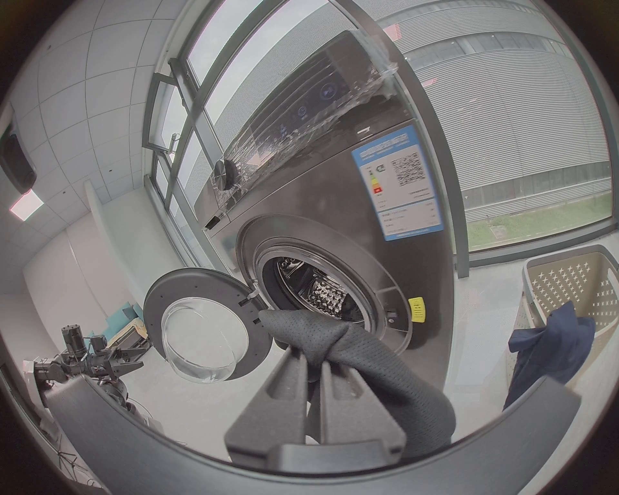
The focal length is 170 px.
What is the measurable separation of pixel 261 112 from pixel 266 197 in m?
0.126

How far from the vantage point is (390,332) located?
0.272 metres

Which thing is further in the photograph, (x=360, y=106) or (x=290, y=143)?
(x=290, y=143)

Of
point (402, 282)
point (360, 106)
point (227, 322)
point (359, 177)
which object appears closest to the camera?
point (360, 106)

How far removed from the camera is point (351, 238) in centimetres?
21.5

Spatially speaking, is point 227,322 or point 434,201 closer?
point 434,201

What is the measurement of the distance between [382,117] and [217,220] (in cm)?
42.2

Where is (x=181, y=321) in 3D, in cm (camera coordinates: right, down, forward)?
(-39.9, 23.4, 41.5)

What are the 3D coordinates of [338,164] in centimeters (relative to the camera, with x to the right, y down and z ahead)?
(3.2, -9.1, 17.2)

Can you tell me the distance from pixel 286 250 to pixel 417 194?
0.758 feet

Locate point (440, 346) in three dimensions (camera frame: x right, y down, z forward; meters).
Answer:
(0.227, 0.174, 0.216)

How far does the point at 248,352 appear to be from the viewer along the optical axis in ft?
1.628

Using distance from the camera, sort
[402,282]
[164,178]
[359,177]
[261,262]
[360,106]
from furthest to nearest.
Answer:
[164,178], [261,262], [402,282], [359,177], [360,106]

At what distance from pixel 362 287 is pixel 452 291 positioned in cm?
13.3

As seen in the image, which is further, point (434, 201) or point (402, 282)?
point (402, 282)

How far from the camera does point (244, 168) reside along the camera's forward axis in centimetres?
24.3

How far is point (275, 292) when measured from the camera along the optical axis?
1.590 ft

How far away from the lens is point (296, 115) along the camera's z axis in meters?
0.159

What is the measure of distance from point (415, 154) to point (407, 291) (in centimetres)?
17.1

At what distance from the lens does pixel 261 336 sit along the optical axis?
49.5 cm

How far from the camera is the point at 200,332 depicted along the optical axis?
17.01 inches

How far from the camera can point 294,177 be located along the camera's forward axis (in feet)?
0.691

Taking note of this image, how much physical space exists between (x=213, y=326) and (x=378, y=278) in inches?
17.93
